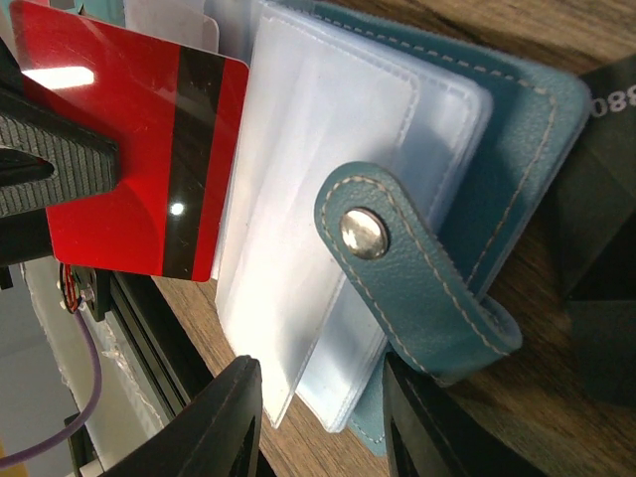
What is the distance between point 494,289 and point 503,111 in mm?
34

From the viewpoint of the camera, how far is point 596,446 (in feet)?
0.229

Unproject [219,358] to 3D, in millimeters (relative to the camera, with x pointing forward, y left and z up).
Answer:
(183, 46, -57)

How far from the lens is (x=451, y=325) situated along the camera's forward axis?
6.5cm

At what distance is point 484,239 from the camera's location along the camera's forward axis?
6.7cm

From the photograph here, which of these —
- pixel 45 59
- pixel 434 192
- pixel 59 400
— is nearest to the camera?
pixel 434 192

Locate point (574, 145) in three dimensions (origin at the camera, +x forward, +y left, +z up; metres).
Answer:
(0.060, -0.041, 0.015)

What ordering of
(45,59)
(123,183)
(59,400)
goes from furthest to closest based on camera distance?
(59,400) → (123,183) → (45,59)

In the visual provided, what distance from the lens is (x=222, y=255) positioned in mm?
130

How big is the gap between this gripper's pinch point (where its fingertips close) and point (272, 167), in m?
0.054

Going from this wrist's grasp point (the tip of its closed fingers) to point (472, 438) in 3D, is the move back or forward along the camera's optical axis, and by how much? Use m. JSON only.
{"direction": "back", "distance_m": 0.038}

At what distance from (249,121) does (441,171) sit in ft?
0.199

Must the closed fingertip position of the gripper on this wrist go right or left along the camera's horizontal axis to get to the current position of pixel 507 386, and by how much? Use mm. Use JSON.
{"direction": "right", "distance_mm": 38}

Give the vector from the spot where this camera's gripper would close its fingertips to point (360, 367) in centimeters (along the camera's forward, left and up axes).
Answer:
(-0.7, -0.8, 0.5)

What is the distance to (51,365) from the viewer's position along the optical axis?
10.079 ft

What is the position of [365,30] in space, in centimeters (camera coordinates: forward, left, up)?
(7.8, -1.0, 4.2)

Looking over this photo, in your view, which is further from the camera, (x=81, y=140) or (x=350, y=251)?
(x=81, y=140)

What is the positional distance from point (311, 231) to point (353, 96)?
3.0 centimetres

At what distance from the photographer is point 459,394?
0.088 metres

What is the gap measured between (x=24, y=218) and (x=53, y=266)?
0.692 ft

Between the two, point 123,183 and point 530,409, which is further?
point 123,183

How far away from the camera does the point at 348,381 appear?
0.091 meters

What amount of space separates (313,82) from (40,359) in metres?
3.865

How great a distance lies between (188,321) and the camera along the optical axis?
200mm

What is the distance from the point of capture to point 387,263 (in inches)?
2.58

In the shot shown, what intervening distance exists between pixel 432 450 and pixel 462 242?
0.035 meters

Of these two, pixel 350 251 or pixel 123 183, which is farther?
pixel 123 183
